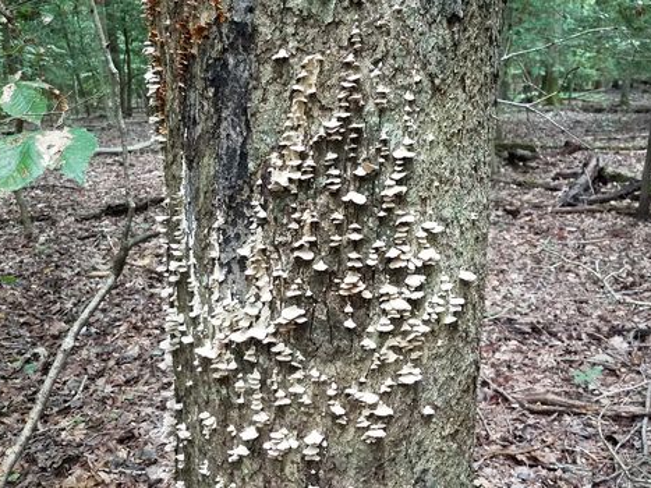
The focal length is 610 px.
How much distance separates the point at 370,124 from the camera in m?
1.23

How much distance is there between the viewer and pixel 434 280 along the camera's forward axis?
4.26 ft

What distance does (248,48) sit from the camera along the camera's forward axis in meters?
1.22

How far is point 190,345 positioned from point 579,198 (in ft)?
27.2

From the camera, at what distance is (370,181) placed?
124 cm

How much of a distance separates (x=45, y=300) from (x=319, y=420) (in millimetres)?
5166

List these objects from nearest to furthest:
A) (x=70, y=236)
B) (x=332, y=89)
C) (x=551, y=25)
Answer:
(x=332, y=89), (x=70, y=236), (x=551, y=25)

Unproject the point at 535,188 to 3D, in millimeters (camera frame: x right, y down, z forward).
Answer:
(3452, -903, 9866)

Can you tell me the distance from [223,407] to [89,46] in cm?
2005

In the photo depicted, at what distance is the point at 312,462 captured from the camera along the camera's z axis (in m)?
1.30

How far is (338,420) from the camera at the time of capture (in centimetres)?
128

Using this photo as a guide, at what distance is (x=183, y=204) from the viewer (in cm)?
140

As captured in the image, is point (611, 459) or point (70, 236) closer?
point (611, 459)

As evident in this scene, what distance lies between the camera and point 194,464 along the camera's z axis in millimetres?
1462

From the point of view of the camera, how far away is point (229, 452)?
1.35 meters

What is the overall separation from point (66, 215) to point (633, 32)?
1091 cm

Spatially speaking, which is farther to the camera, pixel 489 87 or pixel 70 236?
pixel 70 236

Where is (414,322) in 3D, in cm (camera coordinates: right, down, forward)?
(19, 17, 128)

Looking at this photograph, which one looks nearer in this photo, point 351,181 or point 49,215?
point 351,181

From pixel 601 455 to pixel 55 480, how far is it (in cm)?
321

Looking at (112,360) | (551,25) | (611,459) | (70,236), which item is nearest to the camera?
(611,459)

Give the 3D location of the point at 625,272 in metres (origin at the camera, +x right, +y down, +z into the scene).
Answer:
(3.12, 0.30, 6.24)

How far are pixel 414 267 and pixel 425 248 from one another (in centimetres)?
5
